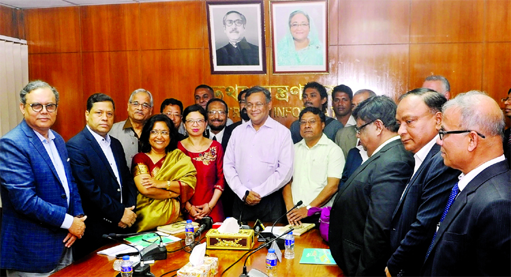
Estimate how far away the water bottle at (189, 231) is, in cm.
271.7
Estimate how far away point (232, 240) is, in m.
2.559
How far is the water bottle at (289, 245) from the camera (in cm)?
243.0
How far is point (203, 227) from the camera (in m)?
2.832
